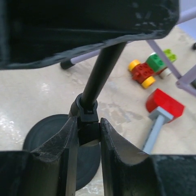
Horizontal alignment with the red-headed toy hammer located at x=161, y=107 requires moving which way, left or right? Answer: Right.
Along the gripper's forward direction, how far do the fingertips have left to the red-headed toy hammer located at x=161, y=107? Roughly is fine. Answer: Around 13 centimetres.
